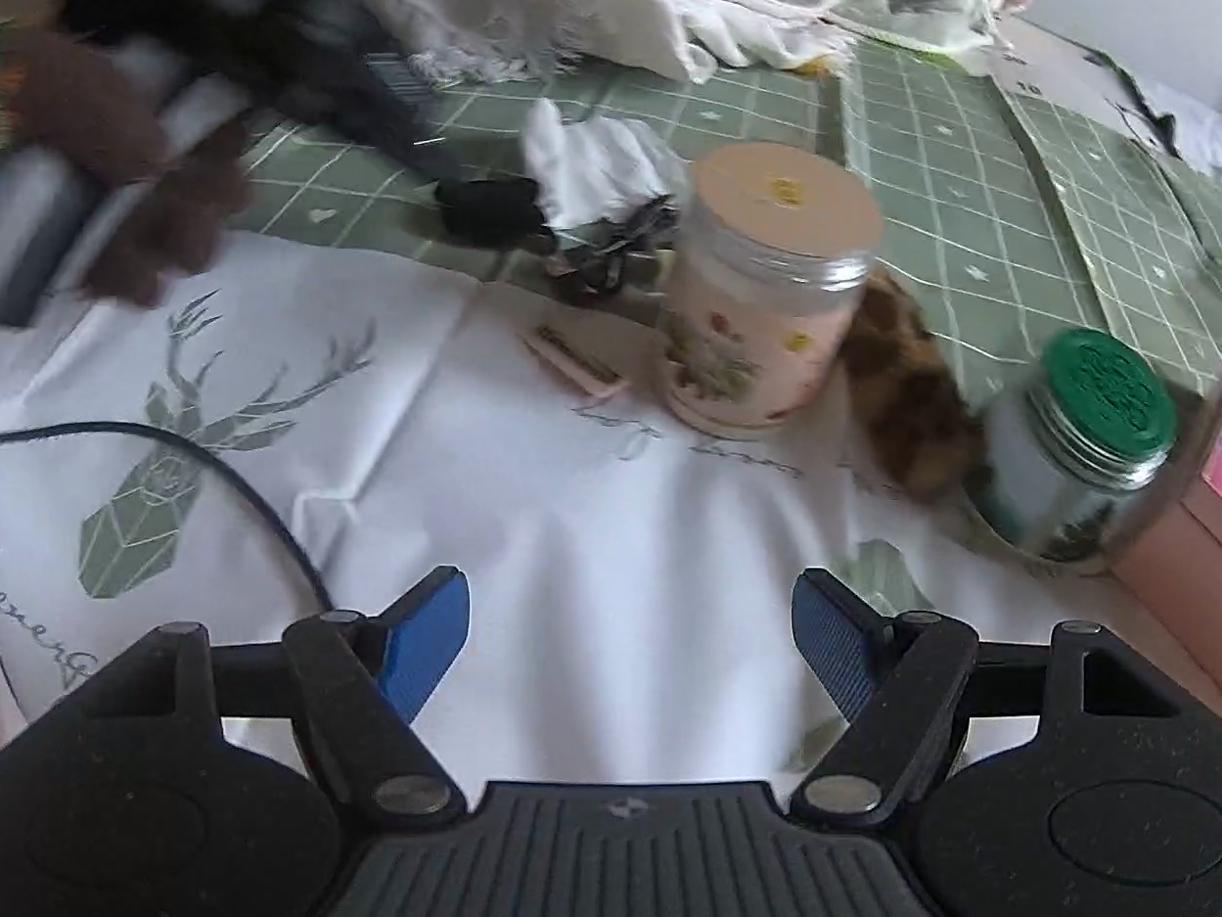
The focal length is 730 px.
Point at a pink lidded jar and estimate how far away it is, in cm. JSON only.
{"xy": [764, 296], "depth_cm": 23.9}
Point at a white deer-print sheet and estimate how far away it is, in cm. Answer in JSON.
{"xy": [247, 433], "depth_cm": 25.9}
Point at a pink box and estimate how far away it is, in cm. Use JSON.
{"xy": [1206, 559], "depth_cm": 22.0}
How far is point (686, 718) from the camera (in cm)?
21.0
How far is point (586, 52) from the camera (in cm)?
47.0
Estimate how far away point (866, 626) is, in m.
0.099
